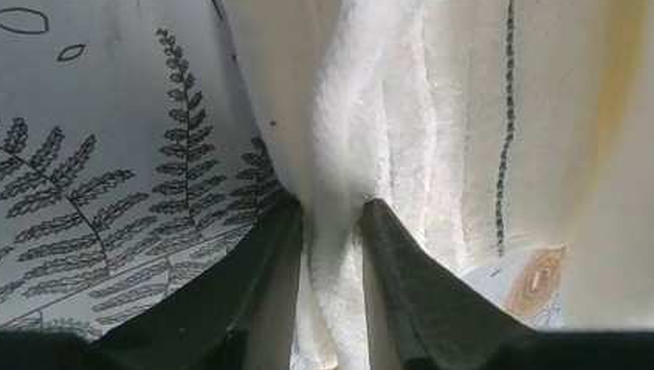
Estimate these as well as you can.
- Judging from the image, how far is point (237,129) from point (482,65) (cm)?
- Approx. 5.8 centimetres
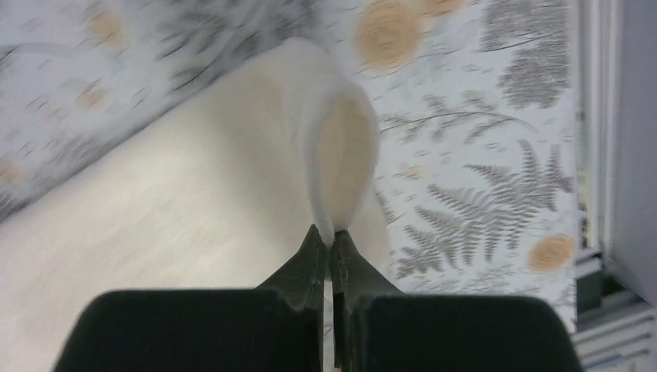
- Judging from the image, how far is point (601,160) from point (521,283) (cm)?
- Approx. 12.5 centimetres
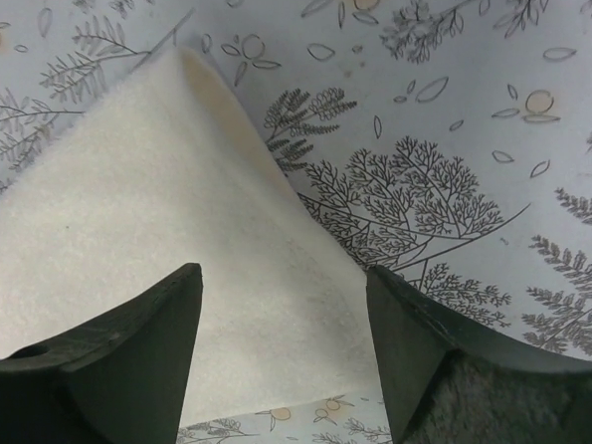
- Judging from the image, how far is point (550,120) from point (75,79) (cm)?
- Approx. 17.7 centimetres
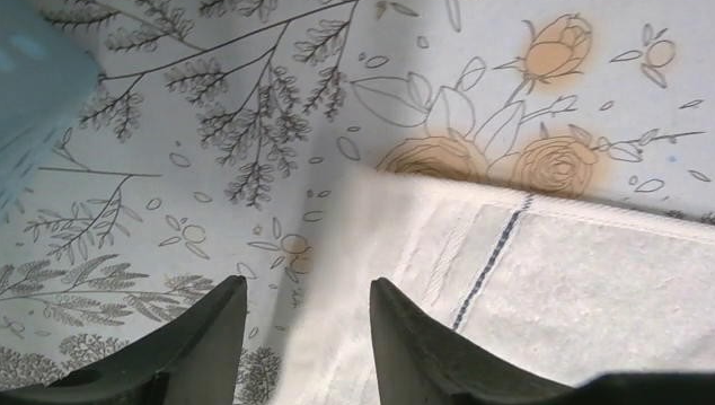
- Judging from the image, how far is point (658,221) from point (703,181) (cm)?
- Approx. 1.8 centimetres
